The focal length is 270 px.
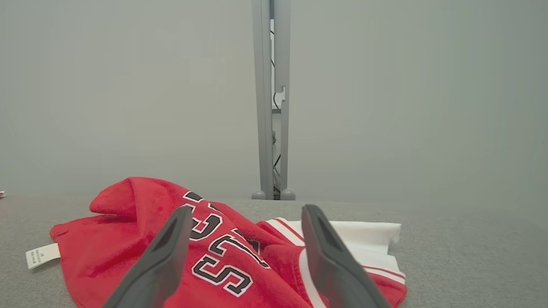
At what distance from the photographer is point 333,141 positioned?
26.43 inches

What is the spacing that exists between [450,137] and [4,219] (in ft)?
2.810

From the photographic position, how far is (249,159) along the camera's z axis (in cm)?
68.9

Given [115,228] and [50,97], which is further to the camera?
[50,97]

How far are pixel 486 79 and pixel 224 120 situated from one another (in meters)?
0.553

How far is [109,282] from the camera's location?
217 millimetres

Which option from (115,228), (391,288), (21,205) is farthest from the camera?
(21,205)

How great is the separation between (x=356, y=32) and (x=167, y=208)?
1.658 ft

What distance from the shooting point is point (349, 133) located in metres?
0.662

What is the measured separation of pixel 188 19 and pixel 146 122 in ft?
0.840

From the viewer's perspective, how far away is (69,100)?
649mm

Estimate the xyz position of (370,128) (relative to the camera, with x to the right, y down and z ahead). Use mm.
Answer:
(216, -55, 656)

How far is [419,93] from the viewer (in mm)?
625

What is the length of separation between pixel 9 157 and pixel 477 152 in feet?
4.012

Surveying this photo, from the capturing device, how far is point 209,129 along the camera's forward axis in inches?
26.21

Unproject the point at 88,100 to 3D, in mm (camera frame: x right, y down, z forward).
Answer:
(-462, -137, 648)

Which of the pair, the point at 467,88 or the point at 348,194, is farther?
the point at 348,194

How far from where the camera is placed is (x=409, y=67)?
24.03 inches

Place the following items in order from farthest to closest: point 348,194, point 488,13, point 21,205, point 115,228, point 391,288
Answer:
point 348,194 > point 488,13 > point 21,205 > point 115,228 > point 391,288

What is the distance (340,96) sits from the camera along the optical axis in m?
0.637

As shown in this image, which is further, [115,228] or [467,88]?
[467,88]

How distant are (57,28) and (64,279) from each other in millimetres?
619

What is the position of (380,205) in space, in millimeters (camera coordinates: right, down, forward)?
(156, 77, 416)
